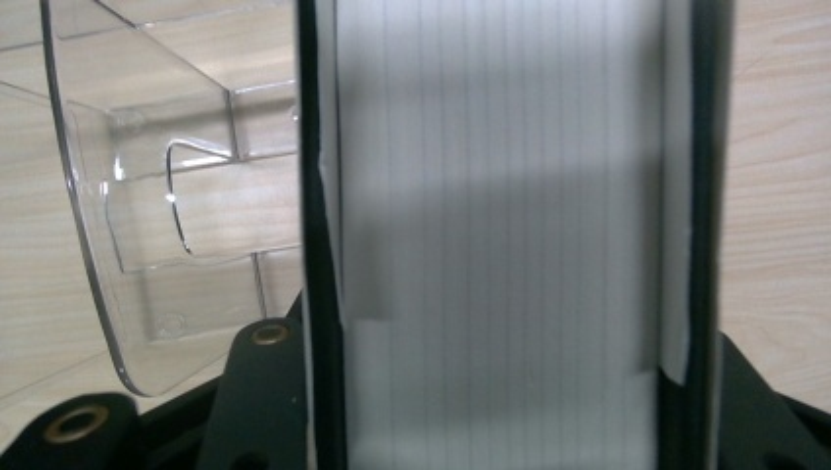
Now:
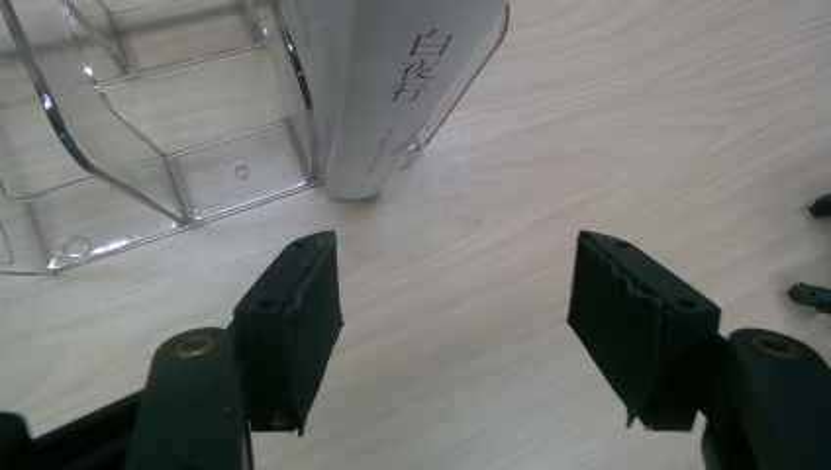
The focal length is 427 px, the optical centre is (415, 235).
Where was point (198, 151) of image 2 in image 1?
[289, 248]
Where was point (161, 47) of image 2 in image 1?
[270, 132]
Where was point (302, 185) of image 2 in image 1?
hidden
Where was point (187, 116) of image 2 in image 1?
[283, 209]
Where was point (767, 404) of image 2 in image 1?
on the gripper
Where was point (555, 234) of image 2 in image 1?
hidden
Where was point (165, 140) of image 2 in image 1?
[260, 231]
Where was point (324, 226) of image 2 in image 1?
hidden
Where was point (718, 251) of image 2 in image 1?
out of view
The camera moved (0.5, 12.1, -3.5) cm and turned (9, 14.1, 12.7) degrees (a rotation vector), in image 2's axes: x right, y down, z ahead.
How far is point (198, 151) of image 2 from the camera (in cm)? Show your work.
In image 1: (289, 248)
Lens distortion: small
Without the rotation = (289, 248) rotated by (-9, -14.1, -12.7) degrees = (174, 365)
Parallax in y = 365 − 151 = 214 px
Pixels from centre = 365 − 235 = 130 px
Depth = (focal length × move down − pixels from centre × move ahead) / parallax = (427 × 12.1 − 130 × (-3.5)) / 214 = (5166.7 − (-455)) / 214 = 5621.7 / 214 = 26.3 cm
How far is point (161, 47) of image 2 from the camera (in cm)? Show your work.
In image 1: (270, 132)
Lens distortion: small
Without the rotation = (270, 132) rotated by (-9, -14.1, -12.7) degrees = (130, 242)
Parallax in y = 242 − 47 = 195 px
Pixels from centre = 242 − 235 = 7 px
Depth = (focal length × move down − pixels from centre × move ahead) / parallax = (427 × 12.1 − 7 × (-3.5)) / 195 = (5166.7 − (-24.5)) / 195 = 5191.2 / 195 = 26.6 cm
